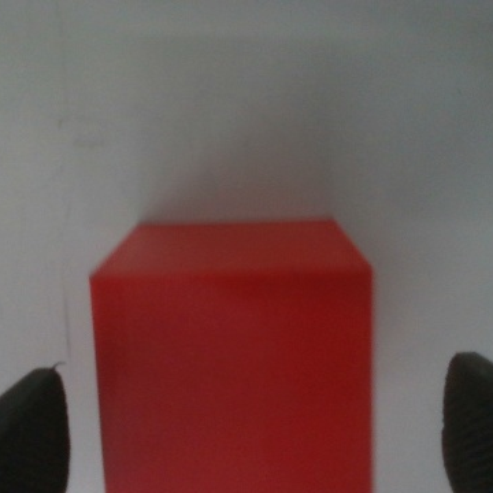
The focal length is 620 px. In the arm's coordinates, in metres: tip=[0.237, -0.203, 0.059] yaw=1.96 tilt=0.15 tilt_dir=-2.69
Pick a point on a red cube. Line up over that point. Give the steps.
Red cube: at (230, 358)
Spot straight below the gripper: (263, 398)
Offset right in the image ≈ -0.006 m
Offset up in the image ≈ 0.010 m
Image right, in the arm's axes = (cos(yaw), sin(yaw)) = (cos(1.96), sin(1.96)) = (-0.379, 0.925)
Image up, in the arm's axes = (-sin(yaw), cos(yaw)) = (-0.925, -0.379)
Move = offset right × image right + offset up × image up = -0.006 × (-0.379, 0.925) + 0.010 × (-0.925, -0.379) = (-0.007, -0.009) m
Target = tip + move = (0.237, -0.203) + (-0.007, -0.009) = (0.230, -0.212) m
Distance to move = √((-0.007)² + (-0.009)²) = 0.011 m
Lined up before the move (within 0.02 m)? 0.011 < 0.02, so yes
